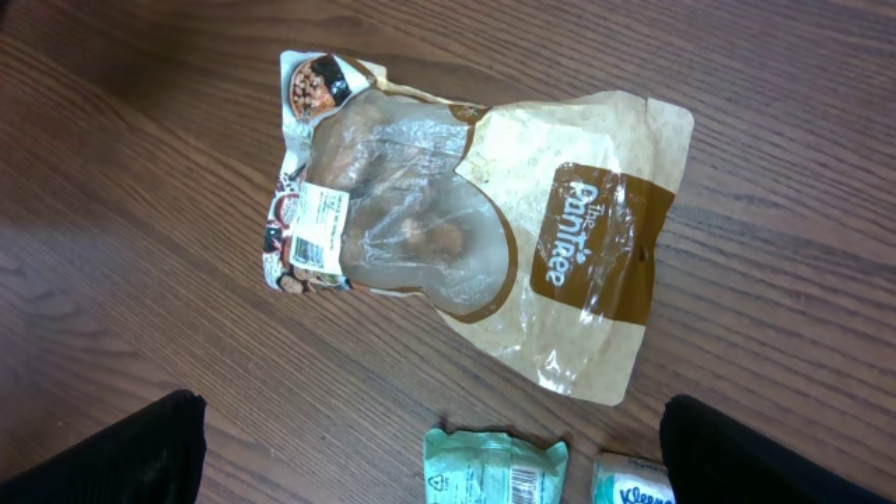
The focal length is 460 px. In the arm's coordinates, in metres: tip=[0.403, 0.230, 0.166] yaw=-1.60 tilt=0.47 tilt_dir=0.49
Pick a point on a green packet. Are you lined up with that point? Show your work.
Green packet: at (486, 468)
Spot straight below the gripper: (511, 312)
Gap right in the image ≈ -0.013 m
Gap up in the image ≈ -0.088 m
Image right, in the arm's axes = (cos(yaw), sin(yaw)) = (cos(-1.60), sin(-1.60)) = (-0.029, -1.000)
Image up, in the arm's axes = (-sin(yaw), cos(yaw)) = (1.000, -0.029)
Move = gap right × image right + gap up × image up = -0.013 × (-0.029, -1.000) + (-0.088) × (1.000, -0.029) = (-0.088, 0.016) m
Target = tip + move = (0.403, 0.230) + (-0.088, 0.016) = (0.315, 0.246) m
Length of the move = √((-0.088)² + 0.016²) = 0.089 m
Lined up (within 0.02 m)? 0.089 ≥ 0.02, so no
